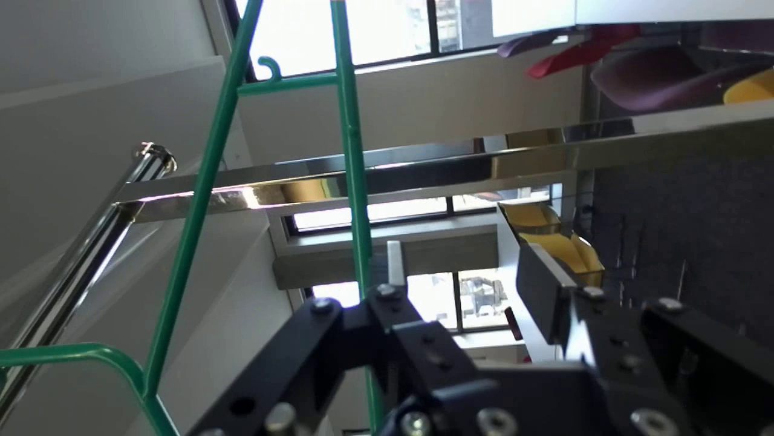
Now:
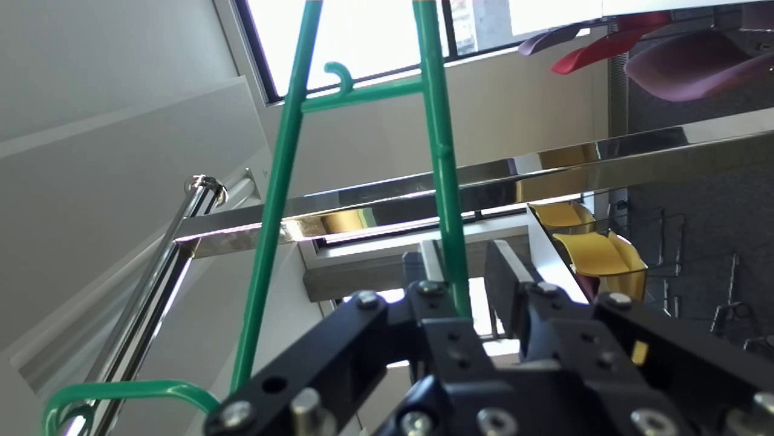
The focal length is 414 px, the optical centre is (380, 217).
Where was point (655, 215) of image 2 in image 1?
[616, 221]
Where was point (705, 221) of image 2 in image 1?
[661, 228]
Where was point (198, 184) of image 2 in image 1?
[146, 151]
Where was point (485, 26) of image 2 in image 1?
[471, 27]
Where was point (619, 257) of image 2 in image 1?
[579, 258]
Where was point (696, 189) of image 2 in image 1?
[654, 197]
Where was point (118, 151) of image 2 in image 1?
[80, 122]
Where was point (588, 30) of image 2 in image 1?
[565, 38]
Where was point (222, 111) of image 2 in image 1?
[195, 90]
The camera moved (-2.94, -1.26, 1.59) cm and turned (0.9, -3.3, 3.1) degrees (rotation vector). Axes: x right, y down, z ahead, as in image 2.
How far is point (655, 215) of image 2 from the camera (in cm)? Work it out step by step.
Same point in image 1: (616, 221)
Lens distortion: small
Without the rotation = (616, 221) rotated by (-0.9, 3.3, -3.1) degrees = (649, 214)
Shift in x = 649 − 655 = -6 px, too small to triangulate
Depth by eye ≈ 282.3 cm
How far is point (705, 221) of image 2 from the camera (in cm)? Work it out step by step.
Same point in image 1: (661, 228)
Lens distortion: small
Without the rotation = (661, 228) rotated by (-0.9, 3.3, -3.1) degrees = (698, 219)
Shift in x = 698 − 705 = -7 px, too small to triangulate
Depth by eye ≈ 229.8 cm
